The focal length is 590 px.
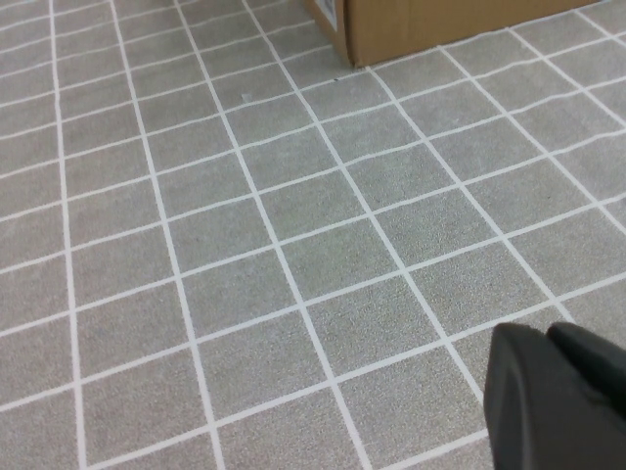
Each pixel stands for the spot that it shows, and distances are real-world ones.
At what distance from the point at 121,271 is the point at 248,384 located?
0.303ft

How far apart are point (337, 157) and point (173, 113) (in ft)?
0.375

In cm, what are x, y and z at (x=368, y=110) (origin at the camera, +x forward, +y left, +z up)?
(34.7, -3.4, 8.1)

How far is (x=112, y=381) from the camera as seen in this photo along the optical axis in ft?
0.807

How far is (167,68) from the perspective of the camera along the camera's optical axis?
0.403 meters

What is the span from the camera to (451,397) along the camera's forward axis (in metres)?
0.224

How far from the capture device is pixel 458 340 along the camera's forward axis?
240 millimetres

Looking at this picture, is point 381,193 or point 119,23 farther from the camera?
point 119,23

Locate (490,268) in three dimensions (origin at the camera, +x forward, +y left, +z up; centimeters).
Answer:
(26.1, -7.9, -0.9)

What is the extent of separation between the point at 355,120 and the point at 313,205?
7.0 cm

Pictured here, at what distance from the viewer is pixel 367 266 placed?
0.887 feet

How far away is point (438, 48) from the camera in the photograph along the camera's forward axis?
37.9cm

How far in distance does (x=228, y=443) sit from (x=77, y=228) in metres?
0.150

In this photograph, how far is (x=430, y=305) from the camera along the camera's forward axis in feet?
0.829

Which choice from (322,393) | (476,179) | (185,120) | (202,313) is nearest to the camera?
(322,393)

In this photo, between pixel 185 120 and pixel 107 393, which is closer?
pixel 107 393

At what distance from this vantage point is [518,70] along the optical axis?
0.355 metres

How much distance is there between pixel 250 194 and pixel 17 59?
9.60 inches

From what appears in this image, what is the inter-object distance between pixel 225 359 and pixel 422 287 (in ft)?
0.295

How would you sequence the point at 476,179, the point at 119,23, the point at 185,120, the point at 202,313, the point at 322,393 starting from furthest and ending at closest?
the point at 119,23
the point at 185,120
the point at 476,179
the point at 202,313
the point at 322,393

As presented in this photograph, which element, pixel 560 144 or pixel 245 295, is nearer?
pixel 245 295

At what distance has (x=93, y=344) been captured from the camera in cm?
26.0

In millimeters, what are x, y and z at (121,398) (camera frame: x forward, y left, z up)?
(240, 75, -60)
